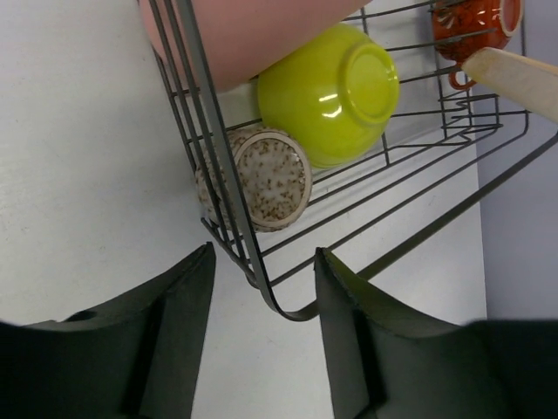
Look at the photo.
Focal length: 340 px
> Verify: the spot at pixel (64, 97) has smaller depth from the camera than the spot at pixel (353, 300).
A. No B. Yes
A
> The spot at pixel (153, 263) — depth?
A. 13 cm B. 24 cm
B
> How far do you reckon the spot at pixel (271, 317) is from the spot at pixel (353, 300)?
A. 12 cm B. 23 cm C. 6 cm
B
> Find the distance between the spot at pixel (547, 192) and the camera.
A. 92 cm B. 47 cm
B
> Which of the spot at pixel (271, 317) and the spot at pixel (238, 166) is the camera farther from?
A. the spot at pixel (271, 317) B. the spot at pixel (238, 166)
A
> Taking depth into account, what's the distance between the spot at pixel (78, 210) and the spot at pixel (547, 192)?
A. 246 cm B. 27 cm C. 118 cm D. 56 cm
D
